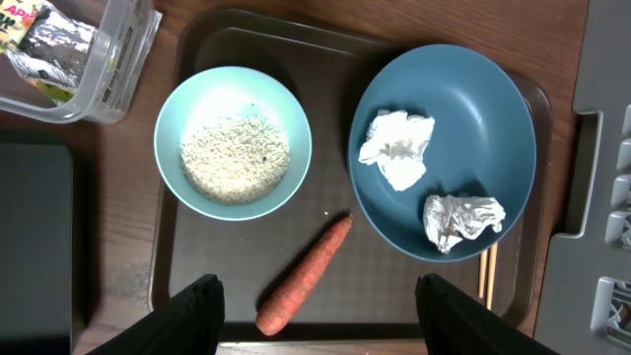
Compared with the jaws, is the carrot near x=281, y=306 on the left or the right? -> left
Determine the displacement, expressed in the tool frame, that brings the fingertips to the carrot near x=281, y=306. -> left: 32 mm, down: 154 mm, forward: 133 mm
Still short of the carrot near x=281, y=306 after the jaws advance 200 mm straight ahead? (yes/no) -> no
